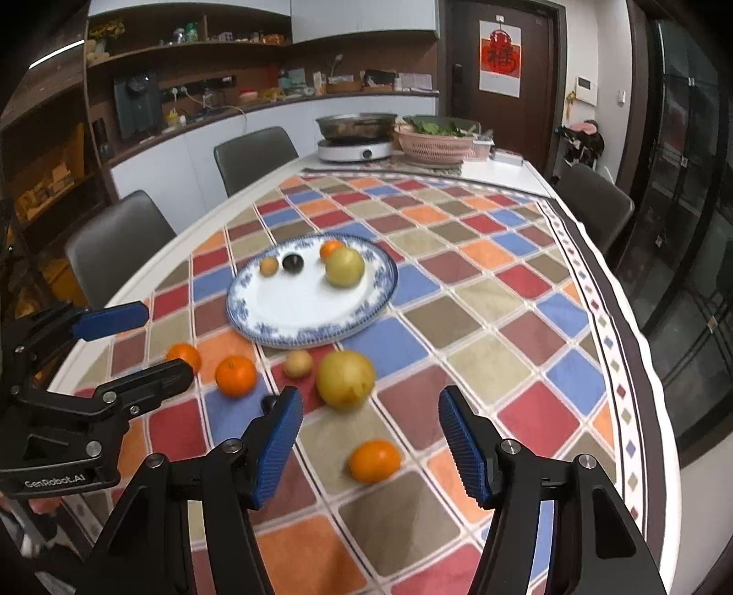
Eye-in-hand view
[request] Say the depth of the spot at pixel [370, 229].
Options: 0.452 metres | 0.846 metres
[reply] 0.452 metres
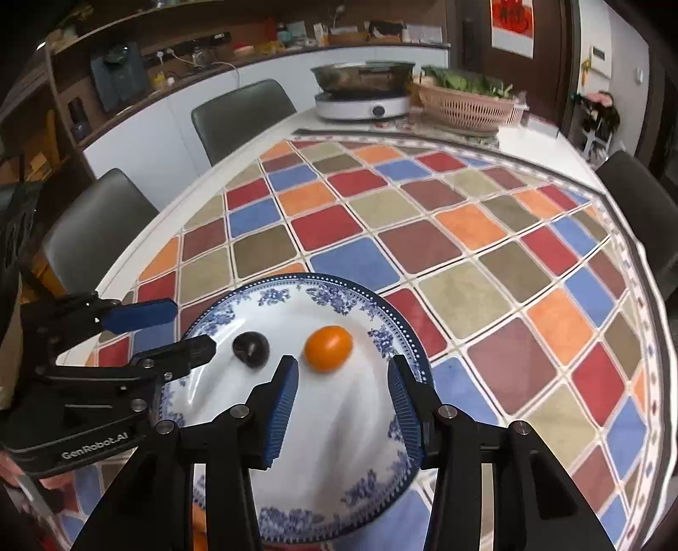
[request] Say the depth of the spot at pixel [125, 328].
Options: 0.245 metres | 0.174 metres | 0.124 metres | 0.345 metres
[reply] 0.124 metres
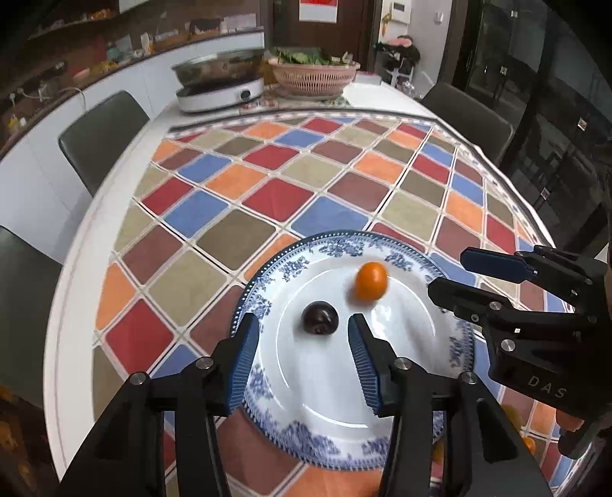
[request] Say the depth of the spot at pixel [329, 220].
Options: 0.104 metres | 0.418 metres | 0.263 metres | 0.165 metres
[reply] 0.263 metres
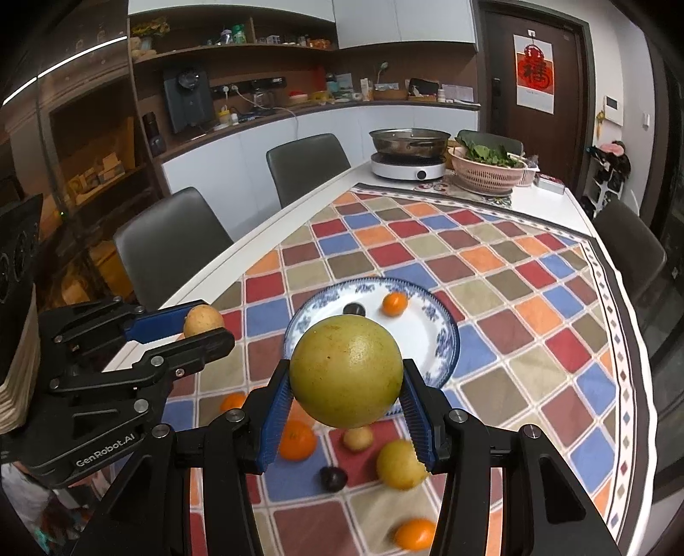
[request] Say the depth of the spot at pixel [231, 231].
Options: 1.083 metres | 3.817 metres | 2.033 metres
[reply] 1.083 metres
